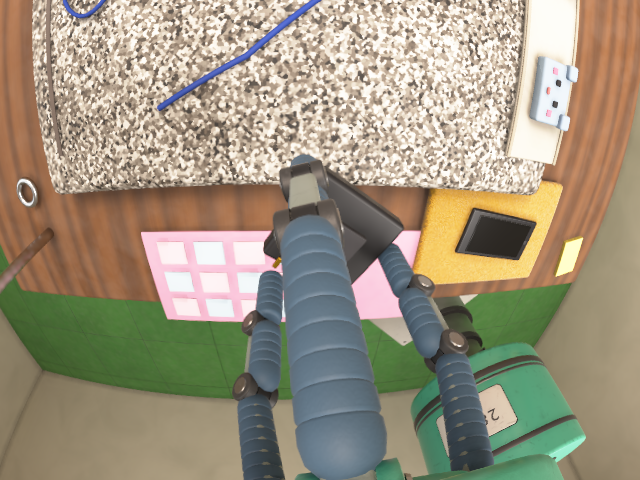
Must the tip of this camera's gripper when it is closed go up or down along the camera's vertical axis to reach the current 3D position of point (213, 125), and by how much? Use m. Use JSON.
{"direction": "up", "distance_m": 0.128}

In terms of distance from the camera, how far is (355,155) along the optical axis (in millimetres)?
338

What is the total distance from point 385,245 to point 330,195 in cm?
4.8

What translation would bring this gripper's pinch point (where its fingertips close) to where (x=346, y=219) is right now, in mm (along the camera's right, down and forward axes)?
(12, -16, -5)

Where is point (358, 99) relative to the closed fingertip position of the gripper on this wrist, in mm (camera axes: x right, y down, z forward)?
(39, -154, 129)

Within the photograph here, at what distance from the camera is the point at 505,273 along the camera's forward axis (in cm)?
49.8

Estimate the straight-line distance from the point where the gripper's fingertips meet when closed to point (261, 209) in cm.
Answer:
25.6

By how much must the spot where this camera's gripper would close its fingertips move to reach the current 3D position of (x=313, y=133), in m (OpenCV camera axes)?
(-0.009, -0.119, 0.145)

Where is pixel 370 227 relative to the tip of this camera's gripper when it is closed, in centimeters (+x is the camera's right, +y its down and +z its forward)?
(2.7, -1.1, -0.1)

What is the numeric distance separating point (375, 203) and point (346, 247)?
0.030 meters

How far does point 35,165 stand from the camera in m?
0.331

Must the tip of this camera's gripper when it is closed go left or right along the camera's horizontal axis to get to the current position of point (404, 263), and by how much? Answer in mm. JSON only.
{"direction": "right", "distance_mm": 46}

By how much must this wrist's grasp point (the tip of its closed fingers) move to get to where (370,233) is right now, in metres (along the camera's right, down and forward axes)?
(0.027, -0.008, 0.001)

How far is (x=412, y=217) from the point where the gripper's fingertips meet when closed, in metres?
0.299

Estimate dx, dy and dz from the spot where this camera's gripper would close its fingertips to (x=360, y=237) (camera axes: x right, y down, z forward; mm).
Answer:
(20, -6, -4)

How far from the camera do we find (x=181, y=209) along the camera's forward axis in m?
0.402

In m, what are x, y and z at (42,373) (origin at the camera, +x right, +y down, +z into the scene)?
(-2.310, 1.111, 1.664)

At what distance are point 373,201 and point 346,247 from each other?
30 millimetres

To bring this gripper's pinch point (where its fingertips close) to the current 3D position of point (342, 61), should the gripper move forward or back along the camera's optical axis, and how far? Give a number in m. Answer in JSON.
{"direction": "forward", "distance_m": 0.106}

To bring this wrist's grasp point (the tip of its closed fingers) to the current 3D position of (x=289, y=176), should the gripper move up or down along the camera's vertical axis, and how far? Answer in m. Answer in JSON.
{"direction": "up", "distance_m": 0.029}
